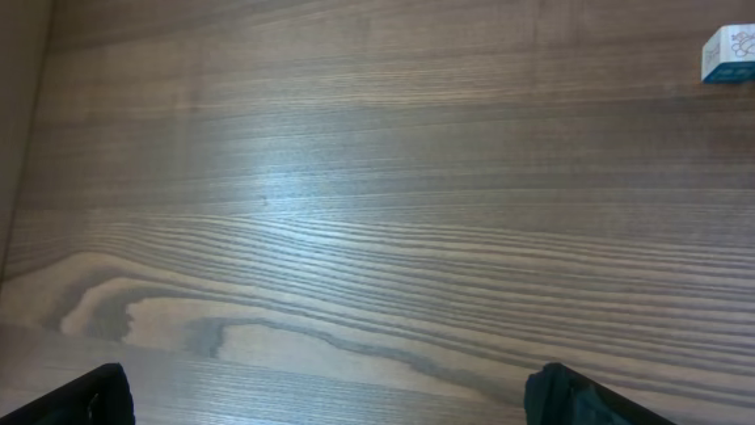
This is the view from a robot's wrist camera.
Determine if the white cube is positioned left of the end effector. -> no
How far is the white cube beyond where the jaws currently end, along the gripper axis? I need it in millimetres. -> roughly 284mm
